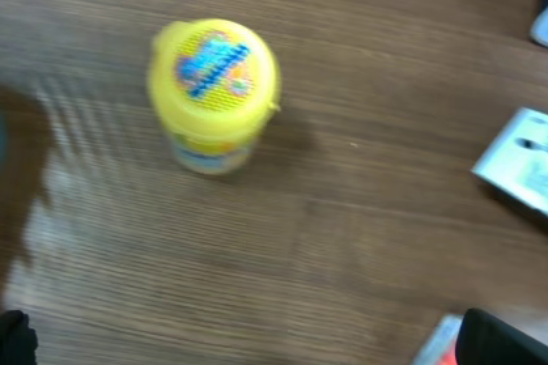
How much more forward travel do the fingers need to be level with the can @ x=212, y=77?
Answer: 4.3 inches
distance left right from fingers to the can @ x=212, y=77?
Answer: left: 0.5 inches
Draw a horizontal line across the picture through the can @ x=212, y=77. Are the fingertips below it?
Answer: yes
